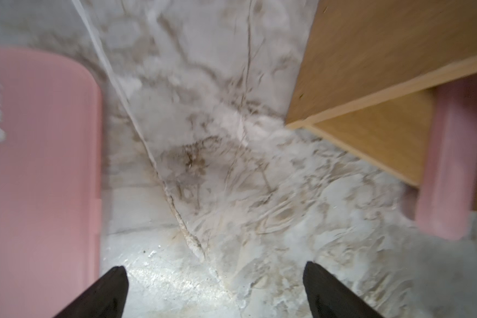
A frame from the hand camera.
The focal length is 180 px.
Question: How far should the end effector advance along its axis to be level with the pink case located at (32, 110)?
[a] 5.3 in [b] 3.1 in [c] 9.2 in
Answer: b

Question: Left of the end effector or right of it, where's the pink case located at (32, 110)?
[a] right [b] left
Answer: b

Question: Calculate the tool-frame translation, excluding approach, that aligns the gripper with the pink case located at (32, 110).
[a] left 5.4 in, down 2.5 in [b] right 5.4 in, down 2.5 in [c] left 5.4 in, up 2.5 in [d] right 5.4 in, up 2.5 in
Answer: c

